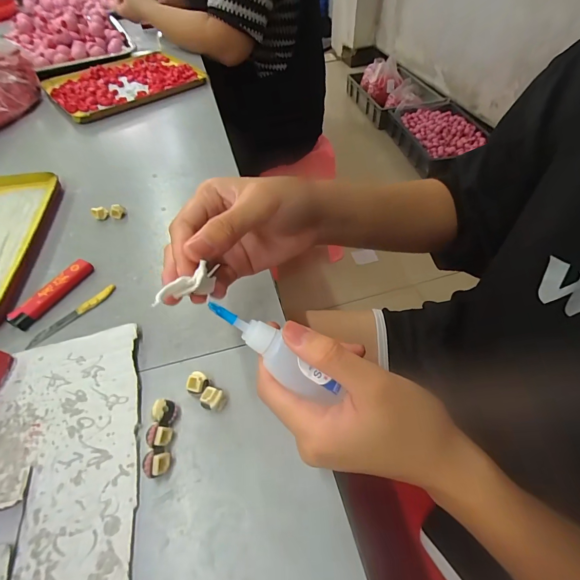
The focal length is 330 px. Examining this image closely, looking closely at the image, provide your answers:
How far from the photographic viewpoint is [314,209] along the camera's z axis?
0.25 meters

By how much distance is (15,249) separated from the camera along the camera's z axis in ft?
1.13

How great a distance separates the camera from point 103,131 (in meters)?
0.52

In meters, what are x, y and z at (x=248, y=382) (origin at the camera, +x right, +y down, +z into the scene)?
(-0.031, 0.068, 0.245)

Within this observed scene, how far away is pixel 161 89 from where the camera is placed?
569 millimetres

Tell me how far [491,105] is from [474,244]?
1.76 metres

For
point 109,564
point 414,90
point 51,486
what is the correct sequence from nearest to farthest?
point 109,564, point 51,486, point 414,90

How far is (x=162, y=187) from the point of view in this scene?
16.31 inches

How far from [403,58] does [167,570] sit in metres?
2.53

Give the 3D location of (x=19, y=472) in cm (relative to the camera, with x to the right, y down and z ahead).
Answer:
(-16.9, 11.4, 20.8)

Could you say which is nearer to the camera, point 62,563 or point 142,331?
point 62,563

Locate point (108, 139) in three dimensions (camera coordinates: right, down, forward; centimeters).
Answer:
(-27.5, -22.9, 50.4)

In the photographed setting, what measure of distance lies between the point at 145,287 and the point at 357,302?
25.9 centimetres

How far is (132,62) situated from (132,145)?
0.30 m

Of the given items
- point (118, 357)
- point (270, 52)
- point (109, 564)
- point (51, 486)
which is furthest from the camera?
point (270, 52)

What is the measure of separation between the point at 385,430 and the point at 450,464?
44mm

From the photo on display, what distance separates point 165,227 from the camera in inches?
14.45

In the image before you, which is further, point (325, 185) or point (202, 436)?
point (325, 185)

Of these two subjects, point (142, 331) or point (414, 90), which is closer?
point (142, 331)

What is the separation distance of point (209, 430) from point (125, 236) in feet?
0.78

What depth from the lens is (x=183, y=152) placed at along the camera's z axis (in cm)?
46.4

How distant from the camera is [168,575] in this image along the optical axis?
18.0 cm

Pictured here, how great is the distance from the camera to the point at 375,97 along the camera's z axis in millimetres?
2045
